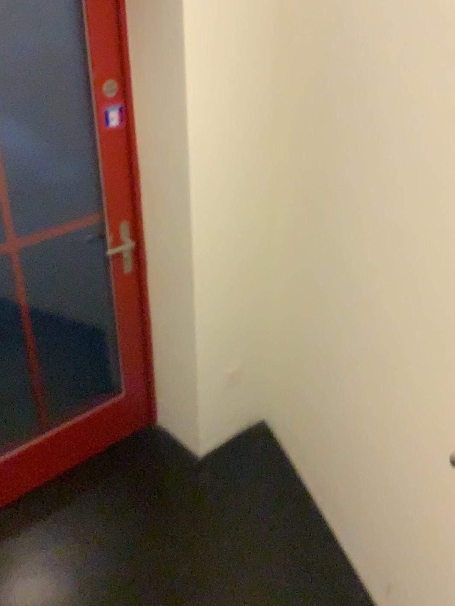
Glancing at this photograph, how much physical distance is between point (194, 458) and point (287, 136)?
1.48 metres

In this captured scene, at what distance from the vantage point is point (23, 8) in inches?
123

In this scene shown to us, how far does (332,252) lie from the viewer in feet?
7.44

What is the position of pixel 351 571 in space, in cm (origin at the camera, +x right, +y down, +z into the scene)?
(46, 98, 260)

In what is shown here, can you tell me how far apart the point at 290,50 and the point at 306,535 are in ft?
5.98

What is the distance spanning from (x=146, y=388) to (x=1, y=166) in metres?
1.39

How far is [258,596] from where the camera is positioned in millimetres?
2532

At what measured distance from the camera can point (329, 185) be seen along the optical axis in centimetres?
220

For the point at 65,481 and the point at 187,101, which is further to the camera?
the point at 65,481

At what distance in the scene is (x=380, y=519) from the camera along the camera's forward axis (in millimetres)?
2323

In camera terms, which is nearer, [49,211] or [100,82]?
[100,82]

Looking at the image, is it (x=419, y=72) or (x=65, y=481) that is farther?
(x=65, y=481)

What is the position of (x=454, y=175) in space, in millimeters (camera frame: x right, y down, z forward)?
(522, -292, 1572)

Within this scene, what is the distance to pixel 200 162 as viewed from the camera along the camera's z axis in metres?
2.41

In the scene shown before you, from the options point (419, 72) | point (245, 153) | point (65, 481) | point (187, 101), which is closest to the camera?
point (419, 72)

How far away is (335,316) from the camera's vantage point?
234 centimetres

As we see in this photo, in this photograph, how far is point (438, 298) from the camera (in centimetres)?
173

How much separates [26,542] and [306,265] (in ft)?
4.99

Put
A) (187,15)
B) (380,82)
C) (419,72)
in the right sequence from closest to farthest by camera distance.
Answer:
(419,72)
(380,82)
(187,15)

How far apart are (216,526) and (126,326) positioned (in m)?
0.90

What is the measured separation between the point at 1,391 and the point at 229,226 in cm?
161

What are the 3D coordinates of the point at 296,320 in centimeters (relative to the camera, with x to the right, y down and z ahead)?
(28, 7, 275)

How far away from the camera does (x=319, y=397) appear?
8.61 feet
